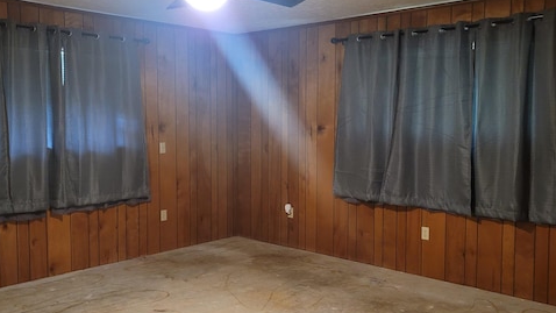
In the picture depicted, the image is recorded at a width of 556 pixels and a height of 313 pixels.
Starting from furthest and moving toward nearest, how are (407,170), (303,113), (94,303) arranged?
1. (303,113)
2. (407,170)
3. (94,303)

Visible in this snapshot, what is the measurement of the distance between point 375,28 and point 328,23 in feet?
1.66

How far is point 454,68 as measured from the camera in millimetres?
4067

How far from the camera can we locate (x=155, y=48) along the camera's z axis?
16.4 ft

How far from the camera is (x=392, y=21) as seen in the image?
14.7ft

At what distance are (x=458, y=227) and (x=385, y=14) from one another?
1.91m

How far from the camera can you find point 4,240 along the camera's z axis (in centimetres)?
402

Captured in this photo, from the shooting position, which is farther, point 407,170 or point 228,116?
point 228,116

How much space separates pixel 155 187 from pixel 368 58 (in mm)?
2376

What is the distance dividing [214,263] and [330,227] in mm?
1185

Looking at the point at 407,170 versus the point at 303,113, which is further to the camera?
the point at 303,113

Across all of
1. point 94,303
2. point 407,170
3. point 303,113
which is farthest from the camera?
point 303,113

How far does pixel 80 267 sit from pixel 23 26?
2.07 m

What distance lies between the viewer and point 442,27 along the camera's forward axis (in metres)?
4.14

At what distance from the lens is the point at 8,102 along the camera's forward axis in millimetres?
3934

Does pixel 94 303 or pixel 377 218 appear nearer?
pixel 94 303

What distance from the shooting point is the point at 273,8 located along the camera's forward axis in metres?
4.33

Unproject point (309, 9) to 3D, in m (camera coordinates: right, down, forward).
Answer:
(0.27, -1.23, 4.37)

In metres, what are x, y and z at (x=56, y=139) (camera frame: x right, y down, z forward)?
(-1.83, -0.14, 4.21)

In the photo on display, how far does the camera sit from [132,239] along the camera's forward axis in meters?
4.89

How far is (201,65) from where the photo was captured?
5453 mm

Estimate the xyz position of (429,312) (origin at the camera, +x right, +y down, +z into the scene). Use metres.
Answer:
(1.05, 1.08, 3.57)

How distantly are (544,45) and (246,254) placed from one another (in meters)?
3.13
